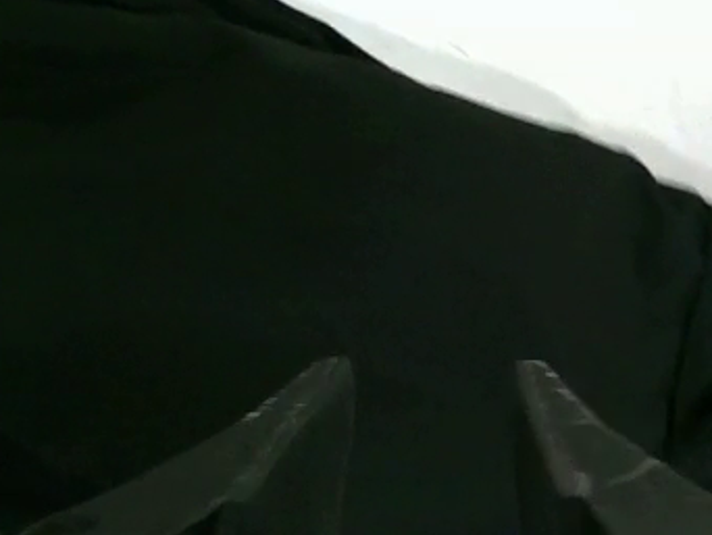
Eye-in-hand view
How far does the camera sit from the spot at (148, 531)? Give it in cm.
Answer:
Maybe 7.5 centimetres.
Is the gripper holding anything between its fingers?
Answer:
No, nothing
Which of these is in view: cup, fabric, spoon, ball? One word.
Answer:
Fabric
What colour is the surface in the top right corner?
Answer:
White
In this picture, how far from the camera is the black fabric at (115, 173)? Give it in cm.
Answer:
24.0 centimetres or so.
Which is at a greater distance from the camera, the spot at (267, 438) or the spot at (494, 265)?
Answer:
I think the spot at (494, 265).
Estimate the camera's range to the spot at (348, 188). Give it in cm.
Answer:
25.8 centimetres from the camera.
